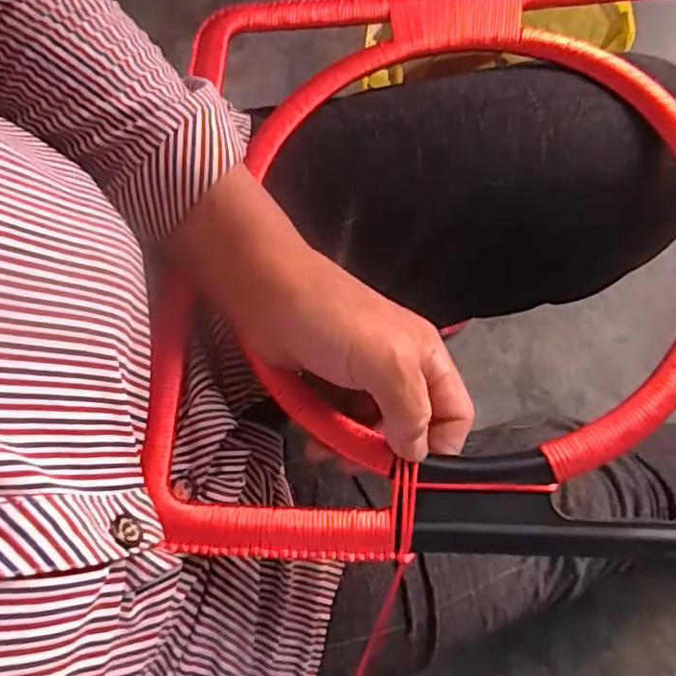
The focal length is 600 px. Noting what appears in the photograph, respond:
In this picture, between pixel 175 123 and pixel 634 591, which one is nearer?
pixel 175 123

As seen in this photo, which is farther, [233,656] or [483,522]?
[233,656]

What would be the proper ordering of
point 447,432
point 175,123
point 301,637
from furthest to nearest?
1. point 301,637
2. point 447,432
3. point 175,123

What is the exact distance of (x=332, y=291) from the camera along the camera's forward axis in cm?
27.2

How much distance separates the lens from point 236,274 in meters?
0.29

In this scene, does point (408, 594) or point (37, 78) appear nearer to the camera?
point (37, 78)

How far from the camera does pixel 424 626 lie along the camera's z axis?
37.6 cm

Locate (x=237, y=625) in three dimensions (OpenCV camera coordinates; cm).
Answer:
(-5.3, 15.1, 32.5)

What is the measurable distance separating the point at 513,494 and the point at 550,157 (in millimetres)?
185

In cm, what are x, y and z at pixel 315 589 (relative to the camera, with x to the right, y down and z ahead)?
(-1.3, 14.0, 34.6)

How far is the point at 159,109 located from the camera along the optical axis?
27.3 centimetres

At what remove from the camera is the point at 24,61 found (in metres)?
0.27

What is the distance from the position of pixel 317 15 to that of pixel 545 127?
167 mm

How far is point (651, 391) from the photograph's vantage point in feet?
0.95

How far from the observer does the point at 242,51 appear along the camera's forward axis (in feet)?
2.59

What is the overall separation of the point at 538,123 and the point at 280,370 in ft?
0.65

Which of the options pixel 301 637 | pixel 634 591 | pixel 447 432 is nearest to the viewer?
pixel 447 432

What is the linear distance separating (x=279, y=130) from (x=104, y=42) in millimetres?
108

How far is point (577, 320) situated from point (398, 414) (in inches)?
21.36

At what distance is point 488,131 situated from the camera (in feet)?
1.08

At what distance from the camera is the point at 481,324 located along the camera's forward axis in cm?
73.8

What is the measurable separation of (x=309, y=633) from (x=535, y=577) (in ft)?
0.56

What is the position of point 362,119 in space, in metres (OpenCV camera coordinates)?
(0.014, -0.130, 0.345)
